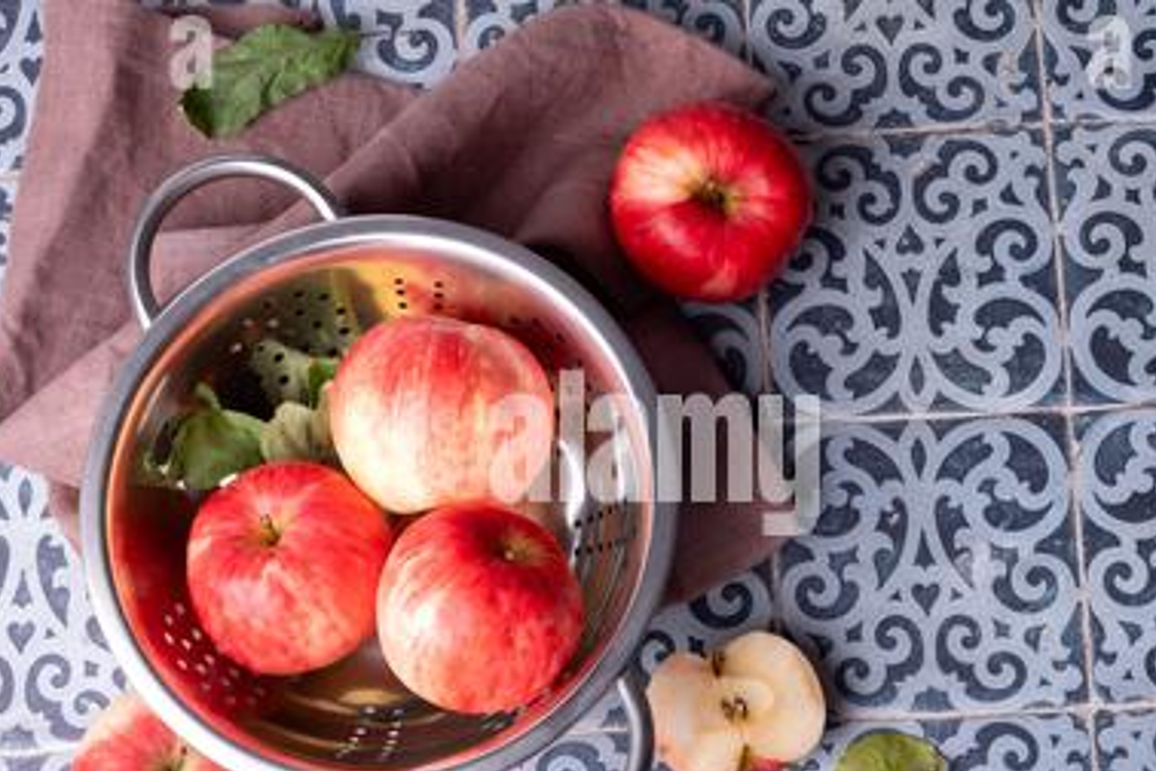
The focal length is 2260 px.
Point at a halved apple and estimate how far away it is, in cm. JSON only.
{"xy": [735, 711], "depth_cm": 83.4}
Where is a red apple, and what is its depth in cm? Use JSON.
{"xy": [441, 414], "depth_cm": 73.5}
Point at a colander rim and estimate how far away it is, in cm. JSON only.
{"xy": [172, 331], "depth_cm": 74.6}
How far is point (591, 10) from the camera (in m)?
0.861
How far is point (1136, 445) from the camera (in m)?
0.873
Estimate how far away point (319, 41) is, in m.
0.874
